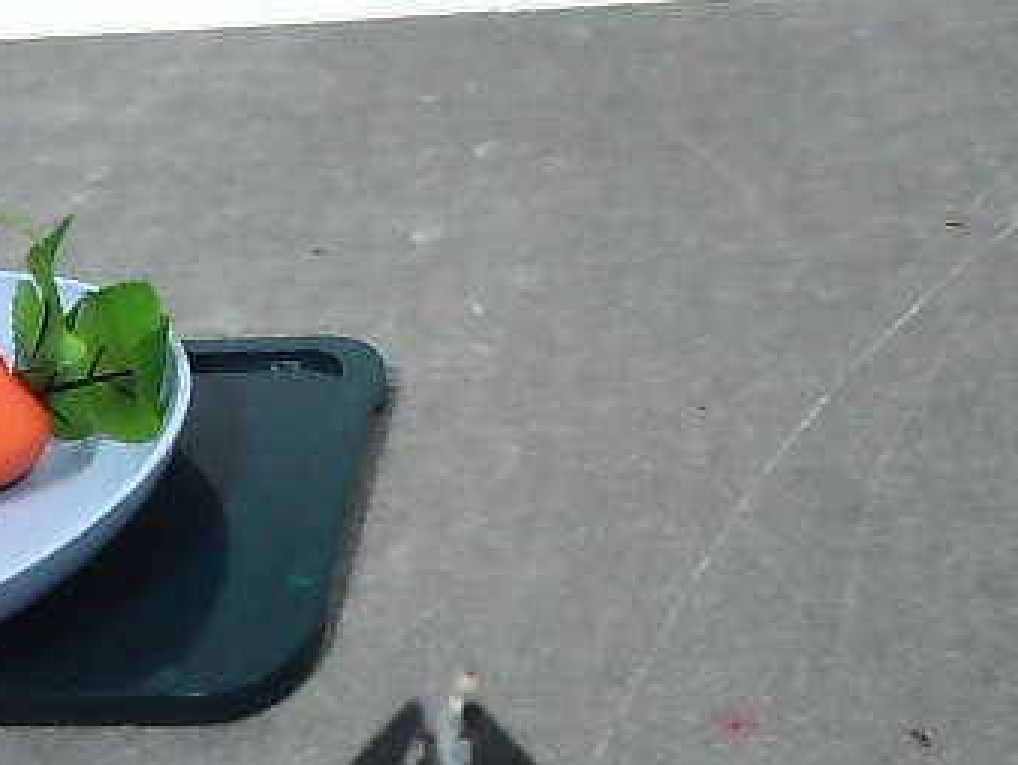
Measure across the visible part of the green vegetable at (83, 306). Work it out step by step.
Real size ≈ 4.0 cm
Endpoints: (12, 330), (149, 284)
Size in pixels = √((149 − 12)² + (330 − 284)²) = 145 px
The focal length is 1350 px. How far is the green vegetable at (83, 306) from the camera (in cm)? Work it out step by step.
Depth = focal length × real size / size in pixels = 1350 × 4.0 / 145 = 37.2 cm
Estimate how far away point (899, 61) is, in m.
0.619
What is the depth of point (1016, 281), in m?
0.437
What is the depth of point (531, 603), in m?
0.329
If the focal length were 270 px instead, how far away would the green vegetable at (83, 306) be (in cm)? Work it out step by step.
Depth = focal length × real size / size in pixels = 270 × 4.0 / 145 = 7.4 cm
